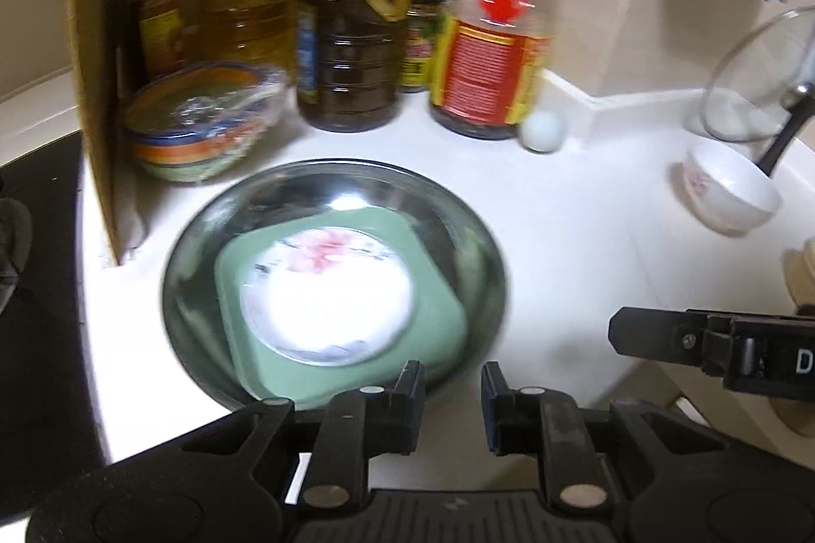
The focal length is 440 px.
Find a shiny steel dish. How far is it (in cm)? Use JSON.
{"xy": [187, 268], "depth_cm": 23.4}
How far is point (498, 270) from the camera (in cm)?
27.2
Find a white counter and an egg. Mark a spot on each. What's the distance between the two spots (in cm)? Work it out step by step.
White counter: pixel (584, 257), depth ~ 34.6 cm
Egg: pixel (543, 131), depth ~ 41.8 cm
Difference in the image plane ~ 12.8 cm
Depth difference = 41.8 - 34.6 = 7.2 cm
Straight-line distance = sqrt(difference in the image plane**2 + depth difference**2) = sqrt(12.8**2 + 7.2**2) = 14.7 cm
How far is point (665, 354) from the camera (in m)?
0.175
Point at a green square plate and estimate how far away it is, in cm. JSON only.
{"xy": [429, 317], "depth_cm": 27.2}
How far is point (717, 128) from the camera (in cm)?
60.6
